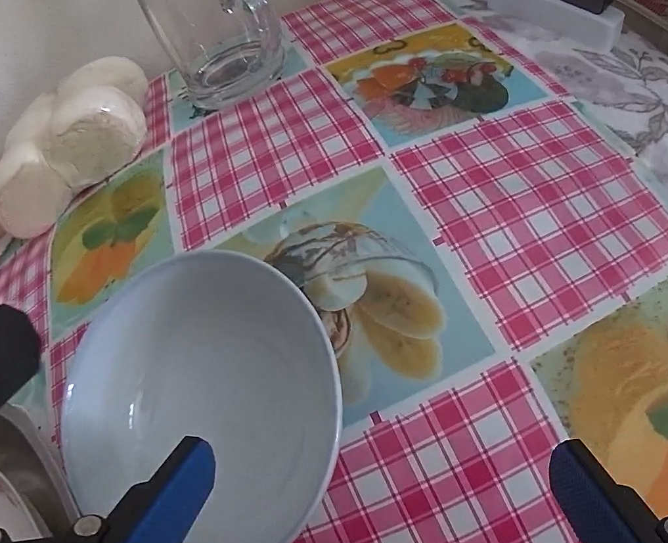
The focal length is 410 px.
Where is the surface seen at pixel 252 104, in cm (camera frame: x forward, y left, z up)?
(27.5, 6.1, 12.3)

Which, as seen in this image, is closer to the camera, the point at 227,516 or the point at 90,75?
the point at 227,516

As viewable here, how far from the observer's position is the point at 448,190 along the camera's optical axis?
0.634 ft

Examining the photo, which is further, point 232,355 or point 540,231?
point 540,231

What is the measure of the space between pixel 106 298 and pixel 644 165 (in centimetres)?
32.7

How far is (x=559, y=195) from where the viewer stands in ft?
0.580

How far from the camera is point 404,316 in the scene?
168mm

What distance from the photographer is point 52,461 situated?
11.9 cm

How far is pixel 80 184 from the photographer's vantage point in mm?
269

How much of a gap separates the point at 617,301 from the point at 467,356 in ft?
0.244

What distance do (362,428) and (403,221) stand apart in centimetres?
9.7

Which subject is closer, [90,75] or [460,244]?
[460,244]

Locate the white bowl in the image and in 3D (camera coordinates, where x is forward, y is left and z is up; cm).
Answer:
(200, 404), at (14.4, 5.3, -5.0)

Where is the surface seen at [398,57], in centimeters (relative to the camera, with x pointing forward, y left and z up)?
(26.0, -4.2, 15.6)

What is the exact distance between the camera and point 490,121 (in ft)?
0.691

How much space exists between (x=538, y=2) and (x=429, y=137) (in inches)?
7.28

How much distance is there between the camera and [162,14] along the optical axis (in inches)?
8.35

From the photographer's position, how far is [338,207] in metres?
0.202
